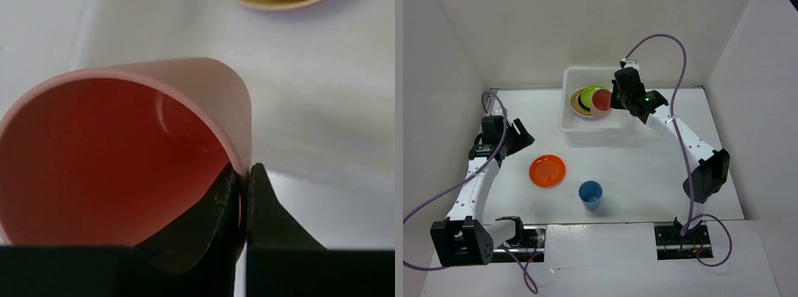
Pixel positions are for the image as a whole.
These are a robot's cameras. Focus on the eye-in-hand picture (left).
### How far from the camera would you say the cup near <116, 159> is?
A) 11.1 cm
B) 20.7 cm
B)

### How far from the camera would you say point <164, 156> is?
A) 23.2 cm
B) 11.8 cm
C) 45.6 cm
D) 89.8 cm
A)

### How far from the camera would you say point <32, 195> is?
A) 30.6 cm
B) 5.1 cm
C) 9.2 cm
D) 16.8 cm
D)

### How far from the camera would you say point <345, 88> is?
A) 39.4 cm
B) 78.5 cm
A)

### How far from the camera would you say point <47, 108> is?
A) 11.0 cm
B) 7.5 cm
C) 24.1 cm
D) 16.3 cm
D)

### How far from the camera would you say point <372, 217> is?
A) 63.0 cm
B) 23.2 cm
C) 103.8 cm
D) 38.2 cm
D)

